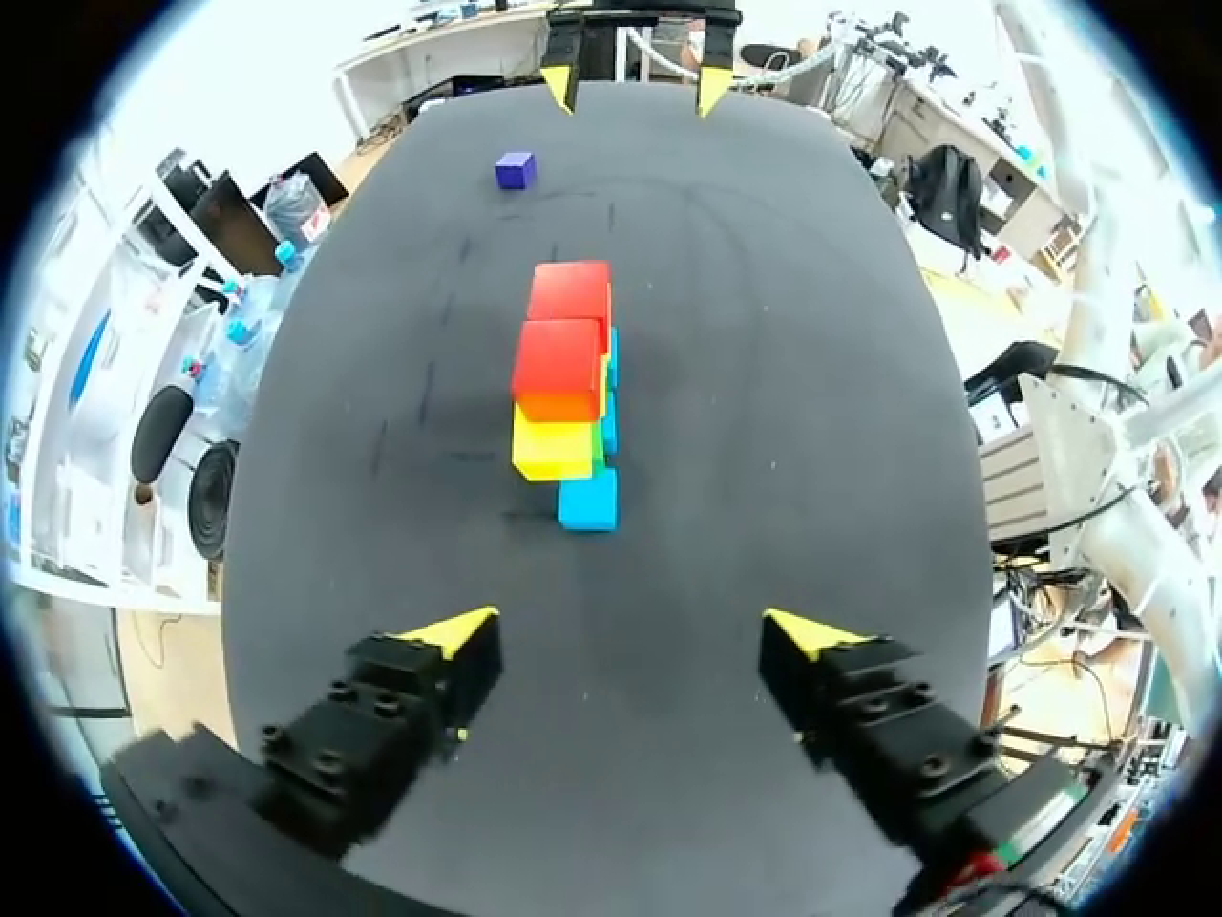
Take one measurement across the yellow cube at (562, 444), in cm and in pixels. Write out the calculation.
True span ~ 3.3 cm
Edges: (512, 442), (592, 446)
Span in the image = sqrt((592 - 512)**2 + (446 - 442)**2) = 80 px
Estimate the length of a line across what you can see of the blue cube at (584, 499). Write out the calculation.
True span ~ 3.1 cm
Edges: (558, 499), (615, 499)
Span in the image = 615 - 558 = 57 px
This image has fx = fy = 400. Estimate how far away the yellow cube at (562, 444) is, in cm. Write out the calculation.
Depth = focal length * true span / span in the image = 400 * 3.3 / 80 = 16.5 cm
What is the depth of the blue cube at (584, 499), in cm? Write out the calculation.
Depth = focal length * true span / span in the image = 400 * 3.1 / 57 = 21.8 cm
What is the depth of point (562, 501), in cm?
21.3
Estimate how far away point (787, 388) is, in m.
0.27
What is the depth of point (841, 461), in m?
0.26
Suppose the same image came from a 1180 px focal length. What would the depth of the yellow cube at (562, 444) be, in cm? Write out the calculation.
Depth = focal length * true span / span in the image = 1180 * 3.3 / 80 = 48.7 cm
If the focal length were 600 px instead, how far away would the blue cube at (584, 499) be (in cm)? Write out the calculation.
Depth = focal length * true span / span in the image = 600 * 3.1 / 57 = 32.6 cm
